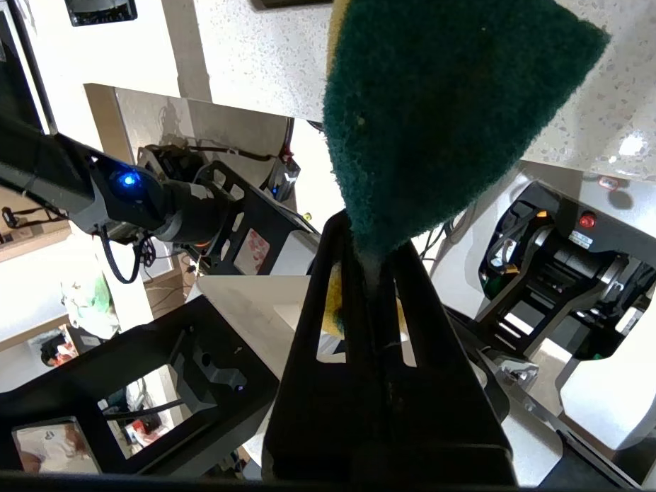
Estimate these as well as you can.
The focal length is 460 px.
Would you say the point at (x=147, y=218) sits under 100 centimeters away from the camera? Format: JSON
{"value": true}
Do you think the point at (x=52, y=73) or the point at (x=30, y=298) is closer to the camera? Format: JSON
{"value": "point at (x=52, y=73)"}
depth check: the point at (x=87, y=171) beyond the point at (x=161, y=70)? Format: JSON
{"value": false}
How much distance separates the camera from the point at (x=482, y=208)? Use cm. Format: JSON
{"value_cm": 105}
